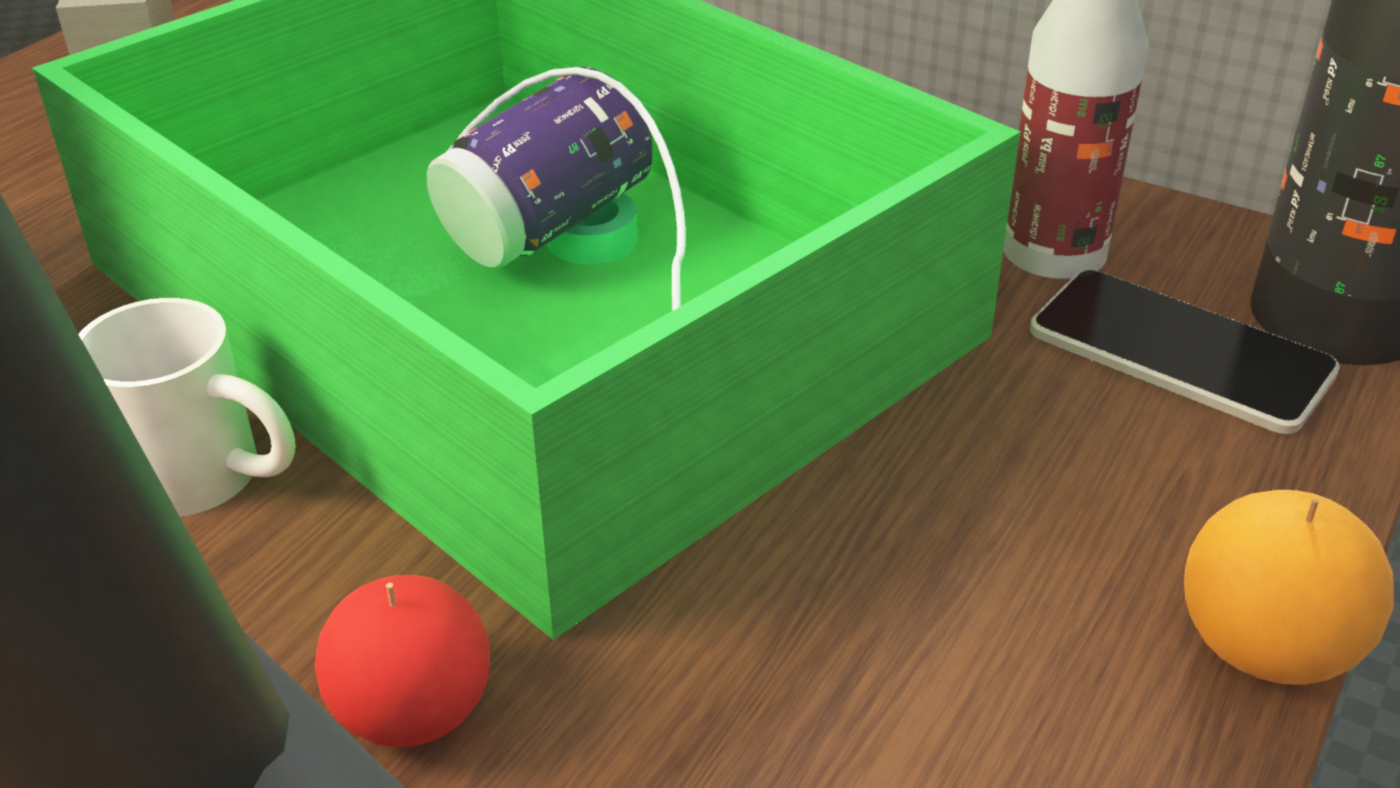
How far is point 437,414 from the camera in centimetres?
59.8

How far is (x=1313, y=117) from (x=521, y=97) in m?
0.492

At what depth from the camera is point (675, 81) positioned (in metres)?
0.856

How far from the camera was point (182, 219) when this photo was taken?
2.317ft

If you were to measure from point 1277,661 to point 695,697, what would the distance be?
0.730 feet

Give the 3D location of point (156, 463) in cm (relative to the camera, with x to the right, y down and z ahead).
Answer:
(-23.9, 3.1, 65.4)

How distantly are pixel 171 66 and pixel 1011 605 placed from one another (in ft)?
1.731

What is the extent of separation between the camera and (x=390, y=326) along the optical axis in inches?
23.36

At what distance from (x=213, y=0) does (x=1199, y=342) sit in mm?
768

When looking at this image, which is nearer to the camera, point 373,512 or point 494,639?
point 494,639

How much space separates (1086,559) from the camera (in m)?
0.650

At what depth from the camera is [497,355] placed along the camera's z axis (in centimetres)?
76.4

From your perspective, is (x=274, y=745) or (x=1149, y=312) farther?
(x=1149, y=312)

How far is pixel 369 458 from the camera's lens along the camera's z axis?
0.671 metres

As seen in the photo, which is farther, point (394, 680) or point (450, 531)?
point (450, 531)

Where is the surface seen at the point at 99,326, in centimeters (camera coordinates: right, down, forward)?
(-26.8, -3.0, 66.5)

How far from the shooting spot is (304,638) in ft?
2.021

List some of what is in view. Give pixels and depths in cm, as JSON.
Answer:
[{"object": "phone", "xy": [1187, 350], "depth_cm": 75.6}, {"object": "jar", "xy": [539, 168], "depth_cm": 76.6}]
